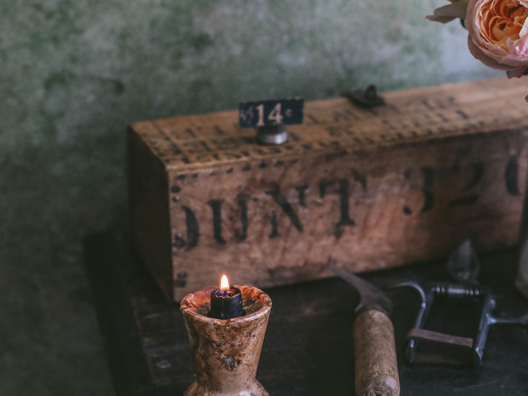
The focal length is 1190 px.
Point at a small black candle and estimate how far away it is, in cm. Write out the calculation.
Pixel: (226, 301)
Edges: (224, 319), (227, 276)
Apparent span = sqrt((227 - 224)**2 + (319 - 276)**2) = 43 px
Physical span ~ 2.7 cm
Distance = focal length * physical span / apparent span = 1190 * 2.7 / 43 = 74.7 cm
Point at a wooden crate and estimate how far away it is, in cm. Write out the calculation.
Pixel: (331, 187)
Edges: (132, 219), (527, 155)
Apparent span = sqrt((527 - 132)**2 + (219 - 155)**2) = 400 px
Physical span ~ 32.2 cm
Distance = focal length * physical span / apparent span = 1190 * 32.2 / 400 = 95.8 cm
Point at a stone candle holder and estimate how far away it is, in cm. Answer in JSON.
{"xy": [226, 356], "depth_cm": 75.9}
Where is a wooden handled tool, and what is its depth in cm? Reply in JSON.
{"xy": [373, 346], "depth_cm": 81.3}
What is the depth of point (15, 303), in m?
1.08
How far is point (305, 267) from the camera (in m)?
0.95
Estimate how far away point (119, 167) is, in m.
1.08
